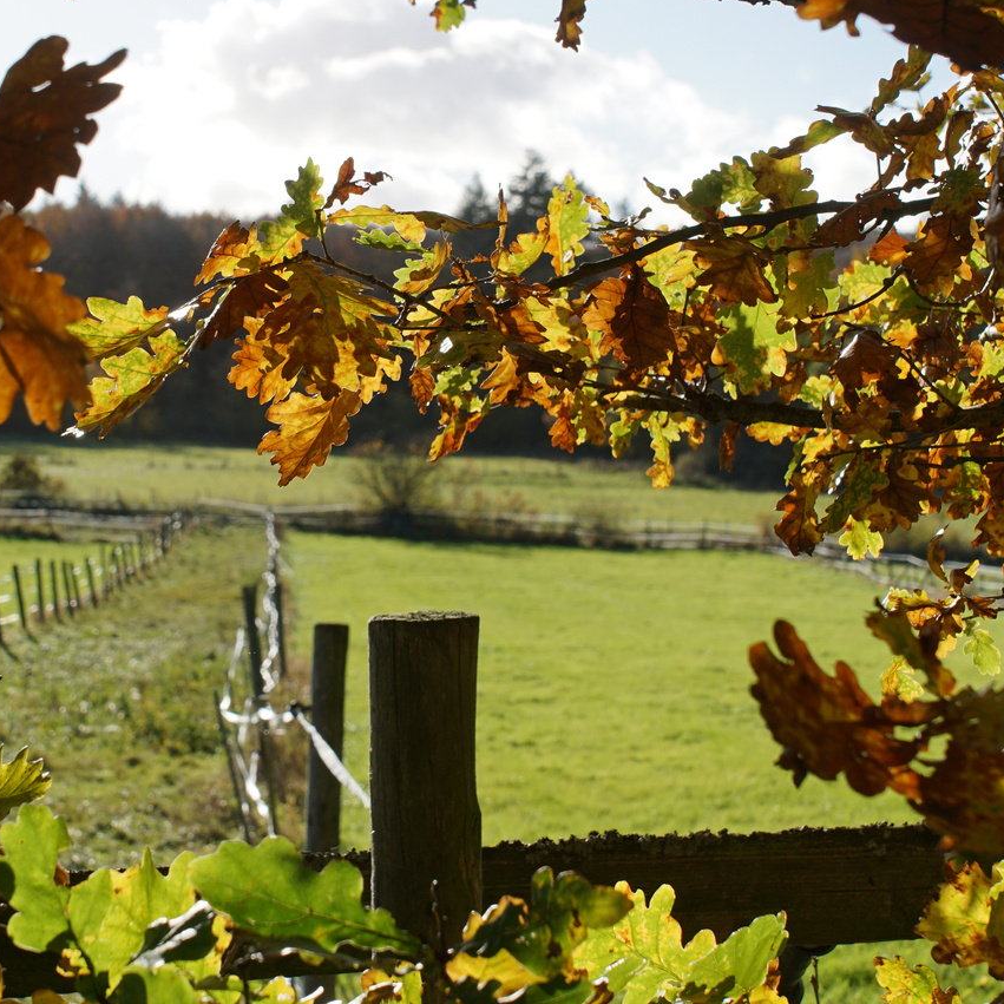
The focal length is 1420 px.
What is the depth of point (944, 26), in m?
1.740
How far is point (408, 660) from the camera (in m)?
1.953
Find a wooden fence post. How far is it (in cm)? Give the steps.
Position in the image: (425, 769)
Endpoints: (421, 611), (427, 939)
Span in the image = sqrt((427 - 421)^2 + (939 - 611)^2) = 328 px
Physical span: about 45.0 cm
Depth = focal length * physical span / span in the image = 1420 * 45.0 / 328 = 194.8 cm
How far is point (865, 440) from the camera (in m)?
1.983
